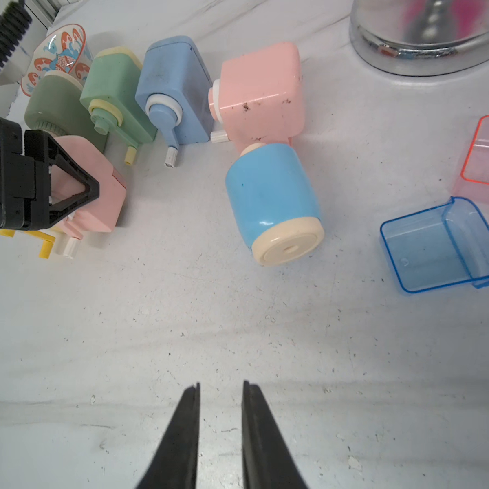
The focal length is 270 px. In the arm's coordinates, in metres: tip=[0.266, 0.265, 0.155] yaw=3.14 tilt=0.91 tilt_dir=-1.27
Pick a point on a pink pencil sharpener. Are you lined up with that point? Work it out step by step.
Pink pencil sharpener: pixel (255, 97)
Where the gripper would land if it went straight down: (287, 381)
Gap right in the image ~ 0.005 m (as if seen from straight overhead; perspective puts the point's pixel left of the landing spot)
Gap up in the image ~ 0.189 m
Image right, in the arm's axes = (cos(yaw), sin(yaw)) = (cos(3.14), sin(3.14)) = (-1.000, 0.002)
Image up, in the arm's axes = (-sin(yaw), cos(yaw)) = (-0.002, -1.000)
Move = gap right * image right + gap up * image up = 0.005 * (-1.000, 0.002) + 0.189 * (-0.002, -1.000) = (-0.005, -0.189) m
Target = tip + move = (0.266, 0.265) + (-0.005, -0.189) = (0.261, 0.076) m
Length of the move = sqrt((-0.005)**2 + (-0.189)**2) = 0.189 m
Lined up (within 0.02 m)? 0.189 >= 0.02, so no
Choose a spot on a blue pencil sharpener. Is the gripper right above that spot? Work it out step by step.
Blue pencil sharpener: pixel (173, 85)
Where the gripper would land if it went straight down: (287, 381)
Gap right in the image ~ -0.069 m
Gap up in the image ~ 0.231 m
Image right, in the arm's axes = (cos(yaw), sin(yaw)) = (cos(3.14), sin(3.14)) = (-1.000, 0.002)
Image up, in the arm's axes = (-sin(yaw), cos(yaw)) = (-0.002, -1.000)
Move = gap right * image right + gap up * image up = -0.069 * (-1.000, 0.002) + 0.231 * (-0.002, -1.000) = (0.069, -0.231) m
Target = tip + move = (0.266, 0.265) + (0.069, -0.231) = (0.335, 0.034) m
Length of the move = sqrt(0.069**2 + (-0.231)**2) = 0.241 m
Lined up (within 0.02 m)? 0.241 >= 0.02, so no
